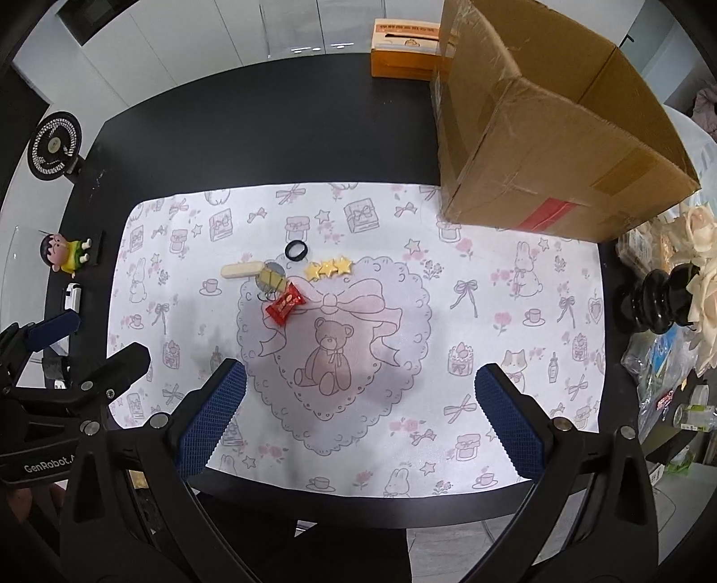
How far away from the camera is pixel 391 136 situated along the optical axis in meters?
0.33

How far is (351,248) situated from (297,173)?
0.415 feet

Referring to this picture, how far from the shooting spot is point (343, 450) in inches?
11.41

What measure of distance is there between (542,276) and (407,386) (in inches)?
8.70

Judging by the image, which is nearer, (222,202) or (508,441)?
(508,441)

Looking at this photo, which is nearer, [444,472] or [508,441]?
[508,441]

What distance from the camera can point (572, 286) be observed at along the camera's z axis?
286 mm

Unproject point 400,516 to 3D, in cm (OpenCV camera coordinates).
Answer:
(5.7, 29.3, 27.0)

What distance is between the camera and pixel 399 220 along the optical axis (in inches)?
12.47

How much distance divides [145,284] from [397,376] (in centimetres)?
38.0

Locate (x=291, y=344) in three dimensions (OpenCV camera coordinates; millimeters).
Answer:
(-76, 60, 306)

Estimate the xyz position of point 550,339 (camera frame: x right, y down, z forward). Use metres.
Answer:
(0.248, 0.060, 0.288)

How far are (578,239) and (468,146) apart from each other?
24.3 cm

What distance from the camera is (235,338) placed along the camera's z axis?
1.017 feet

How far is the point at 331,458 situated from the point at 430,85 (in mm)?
551

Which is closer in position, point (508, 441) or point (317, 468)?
point (508, 441)

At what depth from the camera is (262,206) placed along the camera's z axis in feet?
1.08

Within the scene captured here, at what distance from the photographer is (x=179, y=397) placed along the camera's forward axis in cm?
30.7

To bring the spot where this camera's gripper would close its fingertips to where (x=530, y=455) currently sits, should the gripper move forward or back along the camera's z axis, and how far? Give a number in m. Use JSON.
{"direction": "back", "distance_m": 0.068}

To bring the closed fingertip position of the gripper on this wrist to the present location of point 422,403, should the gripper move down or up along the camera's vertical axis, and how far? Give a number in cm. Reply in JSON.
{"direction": "down", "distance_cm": 9.1}

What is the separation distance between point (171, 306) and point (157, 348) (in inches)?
2.67

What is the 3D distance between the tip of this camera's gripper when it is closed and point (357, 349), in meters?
0.17

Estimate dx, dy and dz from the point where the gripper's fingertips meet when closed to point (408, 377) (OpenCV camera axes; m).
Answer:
(0.057, 0.059, 0.167)

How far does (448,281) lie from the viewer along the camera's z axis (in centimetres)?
30.6

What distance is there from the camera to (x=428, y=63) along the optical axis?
0.32 metres
